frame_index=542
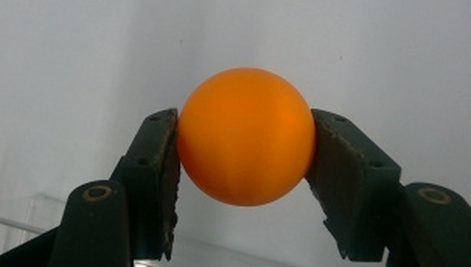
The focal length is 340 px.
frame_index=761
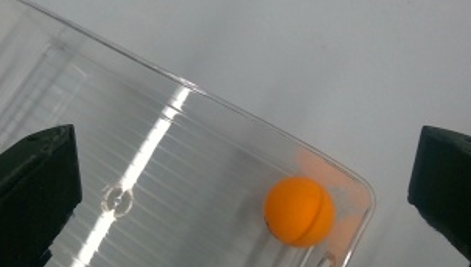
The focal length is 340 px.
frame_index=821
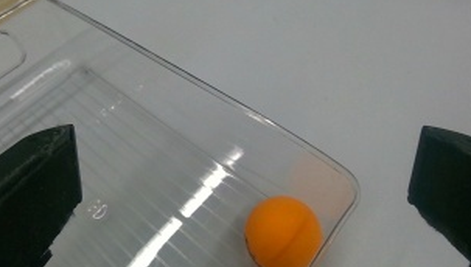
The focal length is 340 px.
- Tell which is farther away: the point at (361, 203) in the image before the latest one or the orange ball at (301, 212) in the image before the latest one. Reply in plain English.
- The point at (361, 203) in the image before the latest one.
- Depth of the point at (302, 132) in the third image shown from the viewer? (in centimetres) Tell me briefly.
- Roughly 25.3 centimetres from the viewpoint.
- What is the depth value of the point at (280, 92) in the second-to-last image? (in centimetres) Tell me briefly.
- Somewhere near 24.8 centimetres.
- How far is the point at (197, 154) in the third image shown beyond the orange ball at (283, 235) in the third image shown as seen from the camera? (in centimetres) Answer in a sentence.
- It's 7.8 centimetres farther away.
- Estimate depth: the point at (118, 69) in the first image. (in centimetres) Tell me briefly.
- Depth: 28.5 centimetres.
